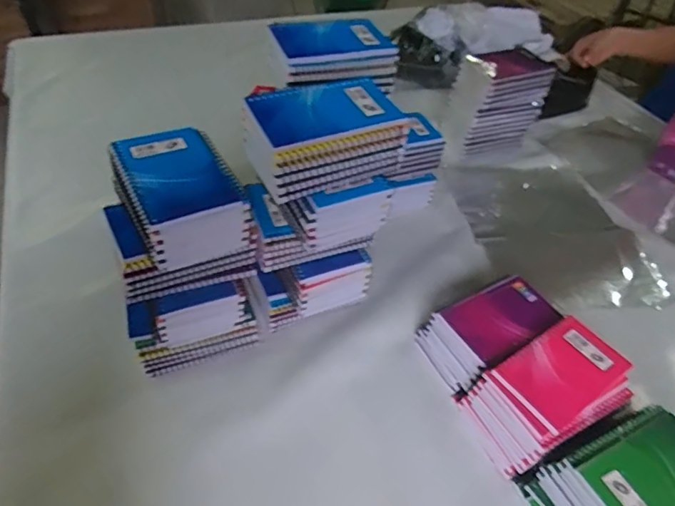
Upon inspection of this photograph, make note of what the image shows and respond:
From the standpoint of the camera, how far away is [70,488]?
1.504 feet

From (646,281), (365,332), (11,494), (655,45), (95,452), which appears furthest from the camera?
(655,45)

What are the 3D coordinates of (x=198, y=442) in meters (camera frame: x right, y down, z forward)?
(-0.142, 0.194, 0.516)

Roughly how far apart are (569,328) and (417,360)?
0.173 metres

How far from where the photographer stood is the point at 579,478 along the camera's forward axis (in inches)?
17.70

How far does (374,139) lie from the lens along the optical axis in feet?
1.490

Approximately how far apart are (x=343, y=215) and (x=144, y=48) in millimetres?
782

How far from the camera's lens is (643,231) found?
2.653 feet

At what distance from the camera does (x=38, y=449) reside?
0.482 metres

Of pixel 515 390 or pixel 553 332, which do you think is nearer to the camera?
pixel 515 390

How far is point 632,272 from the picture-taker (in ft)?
2.443

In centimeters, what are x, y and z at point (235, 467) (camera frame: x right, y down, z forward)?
(-10.3, 21.5, 50.5)

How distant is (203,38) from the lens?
1090mm

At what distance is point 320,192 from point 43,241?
46.1cm

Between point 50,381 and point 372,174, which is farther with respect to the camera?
point 50,381

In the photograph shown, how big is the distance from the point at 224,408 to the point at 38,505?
182 millimetres

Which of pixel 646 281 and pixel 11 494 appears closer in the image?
pixel 11 494

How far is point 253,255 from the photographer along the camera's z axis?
53.4cm

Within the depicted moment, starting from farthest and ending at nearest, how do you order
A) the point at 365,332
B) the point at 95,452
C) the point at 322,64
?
the point at 365,332
the point at 322,64
the point at 95,452

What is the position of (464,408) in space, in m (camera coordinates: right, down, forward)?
(0.140, 0.171, 0.557)

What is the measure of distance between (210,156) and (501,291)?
0.365 meters

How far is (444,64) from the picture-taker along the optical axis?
3.448 feet

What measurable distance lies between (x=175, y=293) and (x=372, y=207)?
218 millimetres
